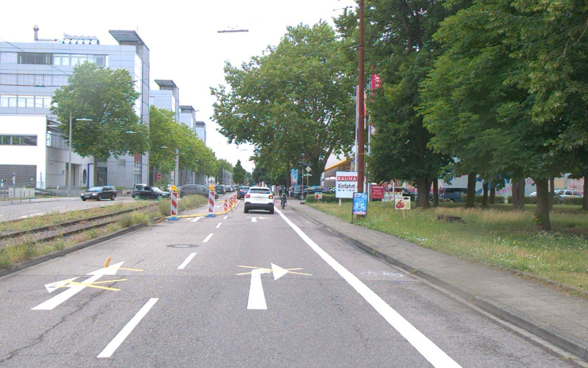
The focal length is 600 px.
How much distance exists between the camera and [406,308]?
813 centimetres

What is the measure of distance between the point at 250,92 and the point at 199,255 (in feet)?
195

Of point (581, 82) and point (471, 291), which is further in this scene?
point (581, 82)

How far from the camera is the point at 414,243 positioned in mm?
16949

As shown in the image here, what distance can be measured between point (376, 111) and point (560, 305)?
115ft

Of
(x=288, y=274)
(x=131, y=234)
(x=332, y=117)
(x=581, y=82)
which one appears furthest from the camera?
(x=332, y=117)

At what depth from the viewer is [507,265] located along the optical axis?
36.8ft

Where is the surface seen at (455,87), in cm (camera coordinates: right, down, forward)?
(586, -333, 2193)

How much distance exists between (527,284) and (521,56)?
1041cm

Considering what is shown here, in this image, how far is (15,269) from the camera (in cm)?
1091

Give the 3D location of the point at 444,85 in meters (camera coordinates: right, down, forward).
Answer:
(5.34, -3.33, 21.54)

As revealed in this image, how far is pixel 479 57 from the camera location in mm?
20064

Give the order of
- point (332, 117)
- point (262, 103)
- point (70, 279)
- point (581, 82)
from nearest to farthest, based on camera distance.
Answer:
point (70, 279) → point (581, 82) → point (332, 117) → point (262, 103)

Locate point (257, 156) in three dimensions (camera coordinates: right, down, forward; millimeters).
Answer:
(-4778, -3435, 79194)

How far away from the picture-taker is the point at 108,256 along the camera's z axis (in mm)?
13865

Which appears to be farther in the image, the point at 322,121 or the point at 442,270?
the point at 322,121

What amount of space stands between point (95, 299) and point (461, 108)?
608 inches

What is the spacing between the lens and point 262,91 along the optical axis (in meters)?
72.2

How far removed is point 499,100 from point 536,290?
1277 centimetres

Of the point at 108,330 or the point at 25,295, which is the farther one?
the point at 25,295

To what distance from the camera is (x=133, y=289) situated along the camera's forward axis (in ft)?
30.5

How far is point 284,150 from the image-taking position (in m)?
71.3

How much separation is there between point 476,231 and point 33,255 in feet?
51.6
